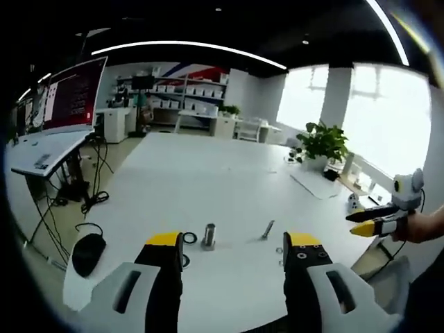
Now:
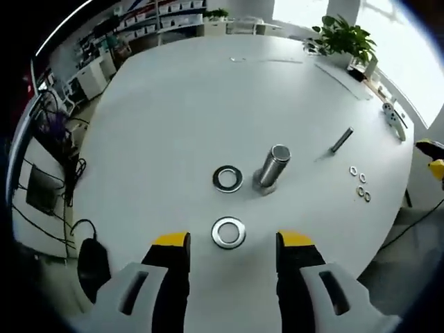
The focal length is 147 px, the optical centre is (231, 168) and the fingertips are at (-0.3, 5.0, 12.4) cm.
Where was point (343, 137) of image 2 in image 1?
[268, 227]
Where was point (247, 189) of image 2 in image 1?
[197, 245]
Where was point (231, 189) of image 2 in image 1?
[189, 243]
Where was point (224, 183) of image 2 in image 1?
[187, 240]
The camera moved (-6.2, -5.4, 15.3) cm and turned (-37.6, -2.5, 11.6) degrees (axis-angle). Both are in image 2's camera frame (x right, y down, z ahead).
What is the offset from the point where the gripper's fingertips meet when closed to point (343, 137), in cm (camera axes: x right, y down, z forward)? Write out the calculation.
Match in image 1: (268, 227)
Lens distortion: too large to triangulate
Depth by eye ~ 16.8 cm
Right of the camera ~ 16.8 cm
Down from the camera ~ -4.6 cm
Offset = (right, down, depth) - fingertips = (16.8, -4.6, 16.8) - (-0.3, 5.0, 12.4) = (17.1, -9.6, 4.4) cm
Between the fingers? no
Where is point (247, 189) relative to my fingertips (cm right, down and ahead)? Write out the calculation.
Match in image 1: (197, 245)
Lens distortion: too large to triangulate
Depth by eye ~ 17.3 cm
Right of the camera = (x - centre x) * depth / focal length = (247 - 231) * 17.3 / 147 = 1.9 cm
Down from the camera = (y - centre y) * depth / focal length = (189 - 168) * 17.3 / 147 = 2.5 cm
Offset = (right, down, depth) - fingertips = (1.9, 2.5, 17.3) - (-0.3, 5.0, 12.4) = (2.2, -2.5, 4.9) cm
Between the fingers? no
